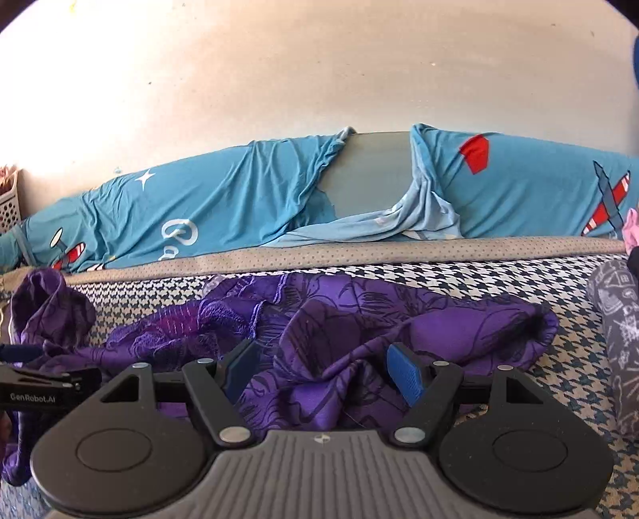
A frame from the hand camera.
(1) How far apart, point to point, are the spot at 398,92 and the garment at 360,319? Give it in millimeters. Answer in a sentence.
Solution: The Euclidean distance from the spot at 398,92 to the garment at 360,319 measures 394 millimeters.
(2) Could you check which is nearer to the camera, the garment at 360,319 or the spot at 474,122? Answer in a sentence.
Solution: When the garment at 360,319 and the spot at 474,122 are compared by distance to the camera, the closer is the garment at 360,319.
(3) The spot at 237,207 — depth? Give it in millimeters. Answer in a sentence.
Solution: Looking through the camera, the spot at 237,207 is about 432 millimeters away.
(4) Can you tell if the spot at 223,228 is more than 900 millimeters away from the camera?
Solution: no
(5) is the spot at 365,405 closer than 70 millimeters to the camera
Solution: no
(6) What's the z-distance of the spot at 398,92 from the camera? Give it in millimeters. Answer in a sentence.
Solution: The spot at 398,92 has a depth from the camera of 410 millimeters.
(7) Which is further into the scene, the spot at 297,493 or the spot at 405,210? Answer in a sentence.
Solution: Of the spot at 297,493 and the spot at 405,210, the one sitting further away is the spot at 405,210.
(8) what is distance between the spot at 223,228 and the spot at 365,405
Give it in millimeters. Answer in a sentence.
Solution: Measured in 3D, the distance from the spot at 223,228 to the spot at 365,405 is 360 millimeters.
